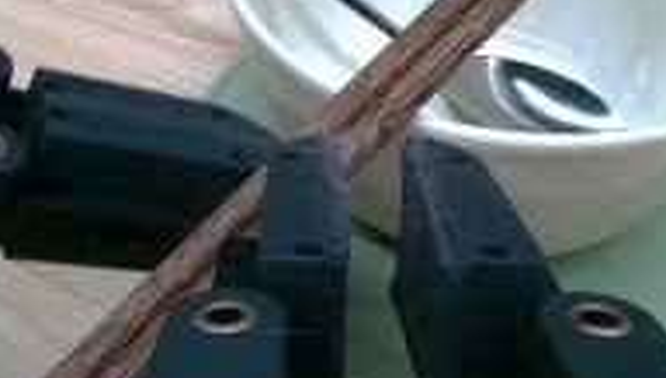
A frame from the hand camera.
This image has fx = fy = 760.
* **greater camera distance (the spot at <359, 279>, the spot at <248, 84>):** The spot at <248, 84>.
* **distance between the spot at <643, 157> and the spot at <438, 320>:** 2.6 inches.
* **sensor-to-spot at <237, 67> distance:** 9.4 inches.
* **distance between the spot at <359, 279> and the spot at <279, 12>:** 2.7 inches.
